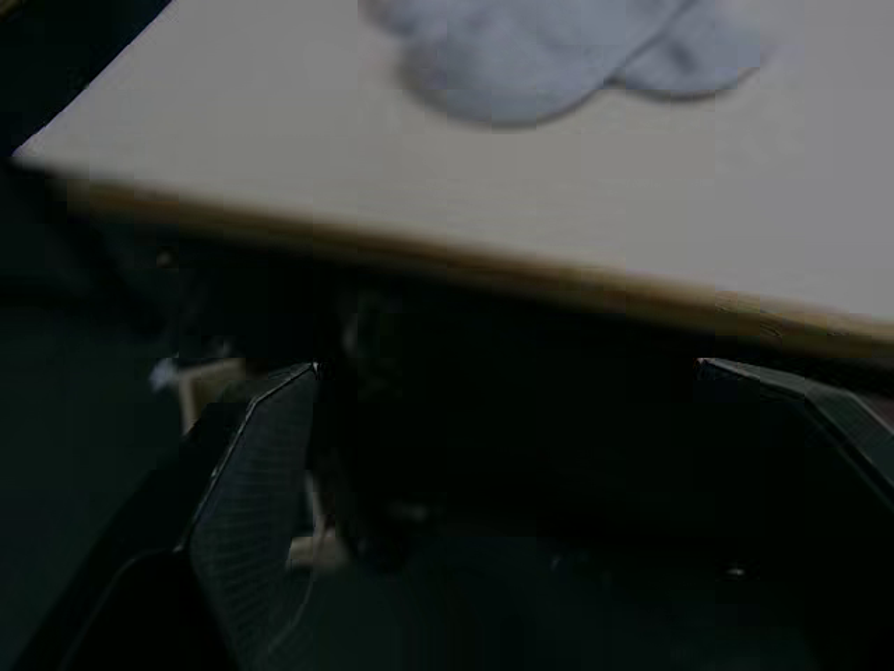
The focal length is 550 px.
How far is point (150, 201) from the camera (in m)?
0.233
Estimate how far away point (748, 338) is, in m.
0.187
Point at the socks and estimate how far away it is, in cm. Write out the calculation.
Position in the image: (559, 51)
Endpoints: (400, 63), (760, 63)
Span in the image = 760 - 400 = 360 px
Actual span: about 16.9 cm
Depth = focal length * actual span / span in the image = 550 * 16.9 / 360 = 25.8 cm
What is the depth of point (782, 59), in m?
0.259
